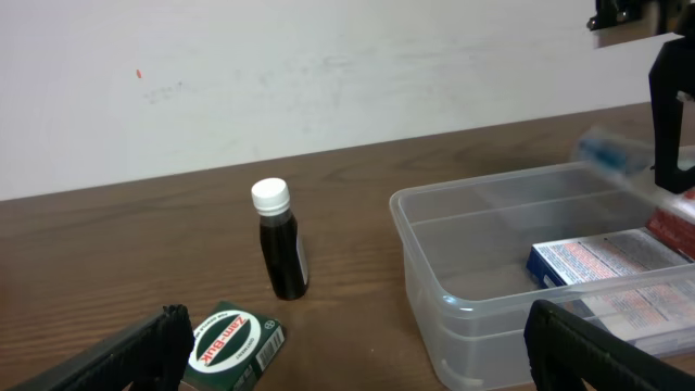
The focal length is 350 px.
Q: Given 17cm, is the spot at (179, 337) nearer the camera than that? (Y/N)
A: Y
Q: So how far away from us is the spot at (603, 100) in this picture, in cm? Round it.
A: Roughly 67cm.
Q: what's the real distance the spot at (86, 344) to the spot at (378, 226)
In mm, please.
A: It comes to 304mm.
